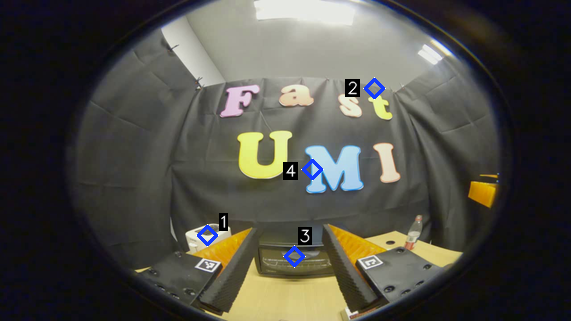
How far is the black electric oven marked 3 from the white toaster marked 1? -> 14.7 inches
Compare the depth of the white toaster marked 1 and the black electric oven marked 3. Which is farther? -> the white toaster
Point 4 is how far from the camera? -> 33.8 inches
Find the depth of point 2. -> 44.4 inches
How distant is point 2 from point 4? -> 50.2 inches
